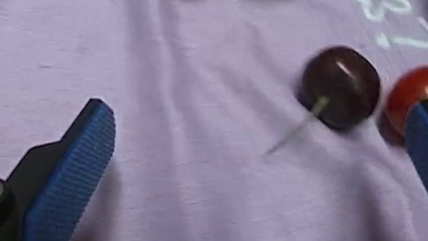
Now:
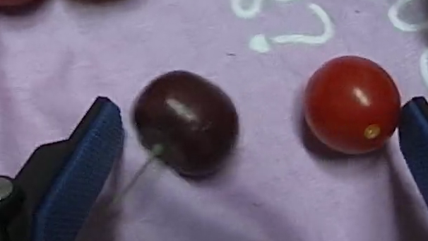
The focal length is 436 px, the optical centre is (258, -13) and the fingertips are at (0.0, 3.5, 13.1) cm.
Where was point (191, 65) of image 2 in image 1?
[347, 45]
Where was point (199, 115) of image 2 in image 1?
[359, 78]
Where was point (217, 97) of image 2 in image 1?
[369, 69]
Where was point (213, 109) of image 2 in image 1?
[371, 75]
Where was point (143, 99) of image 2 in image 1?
[315, 61]
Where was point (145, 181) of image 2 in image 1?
[303, 131]
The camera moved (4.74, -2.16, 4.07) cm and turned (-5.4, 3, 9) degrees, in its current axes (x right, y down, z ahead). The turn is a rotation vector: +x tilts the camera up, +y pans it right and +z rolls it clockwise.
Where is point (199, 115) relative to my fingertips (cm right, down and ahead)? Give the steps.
In image 1: (359, 78)
Lens distortion: small
Corrected for the turn = (359, 78) rotated by (5.4, -3, -9) degrees = (344, 21)
Parallax in x = 344 - 199 = 145 px
Pixels from centre = 344 - 258 = 86 px
Depth = (focal length * move right - pixels from centre * move ahead) / parallax = (436 * 4.74 - 86 * 4.07) / 145 = (2066.64 - 350.02) / 145 = 1716.62 / 145 = 11.8 cm
Right of the camera = (x - centre x) * depth / focal length = (199 - 258) * 11.8 / 436 = -1.6 cm
Down from the camera = (y - centre y) * depth / focal length = (115 - (-13)) * 11.8 / 436 = 3.5 cm
From the fingertips = (right, down, depth) - fingertips = (-1.6, 3.5, 11.8) - (0.0, 3.5, 13.1) = (-1.6, 0.0, -1.3) cm
Between the fingers? yes
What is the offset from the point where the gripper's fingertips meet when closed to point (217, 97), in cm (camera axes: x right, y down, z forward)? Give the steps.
In image 1: (369, 69)
Lens distortion: small
Corrected for the turn = (369, 69) rotated by (5.4, -3, -9) degrees = (352, 10)
Parallax in x = 352 - 217 = 135 px
Pixels from centre = 352 - 258 = 94 px
Depth = (focal length * move right - pixels from centre * move ahead) / parallax = (436 * 4.74 - 94 * 4.07) / 135 = (2066.64 - 382.58) / 135 = 1684.06 / 135 = 12.5 cm
Right of the camera = (x - centre x) * depth / focal length = (217 - 258) * 12.5 / 436 = -1.2 cm
Down from the camera = (y - centre y) * depth / focal length = (97 - (-13)) * 12.5 / 436 = 3.2 cm
From the fingertips = (right, down, depth) - fingertips = (-1.2, 3.2, 12.5) - (0.0, 3.5, 13.1) = (-1.2, -0.3, -0.6) cm
Between the fingers? yes
